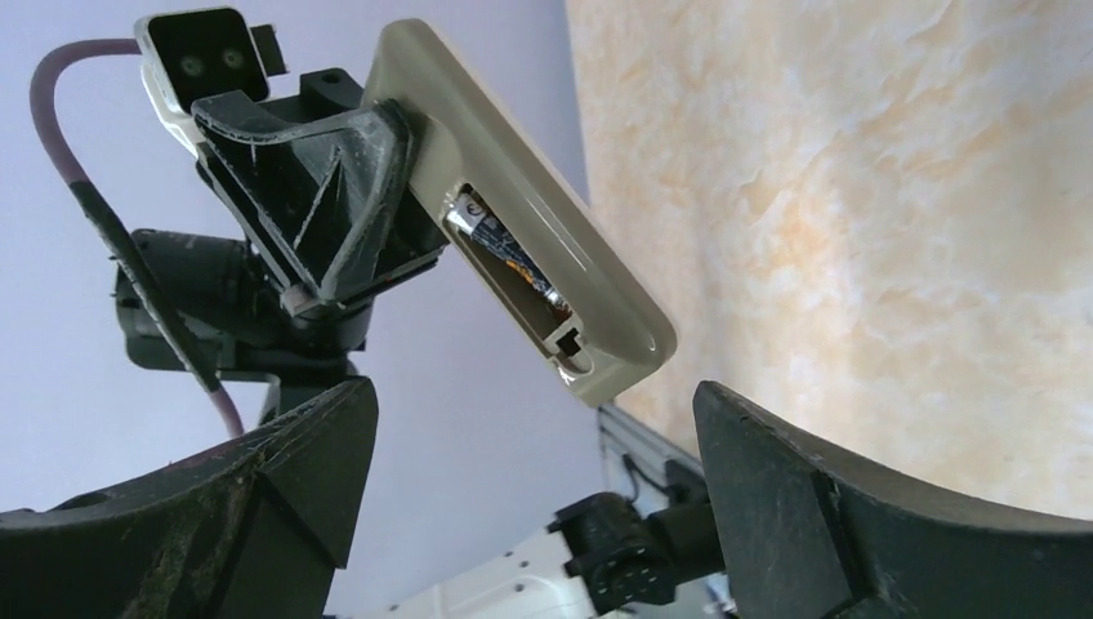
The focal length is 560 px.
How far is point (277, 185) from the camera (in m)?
0.22
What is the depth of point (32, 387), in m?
0.60
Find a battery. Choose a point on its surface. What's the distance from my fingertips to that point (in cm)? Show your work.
Where the fingertips would meet: at (531, 390), depth ~ 14.9 cm
Battery: at (476, 222), depth ~ 16.7 cm
Ahead = object depth - fingertip depth = 16.7 - 14.9 = 1.8 cm
Right of the fingertips ~ -1.7 cm
Down from the fingertips ~ -4.8 cm
Straight-line distance = sqrt(ahead**2 + right**2 + down**2) = sqrt(1.8**2 + (-1.7)**2 + (-4.8)**2) = 5.4 cm
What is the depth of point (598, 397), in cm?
17.4
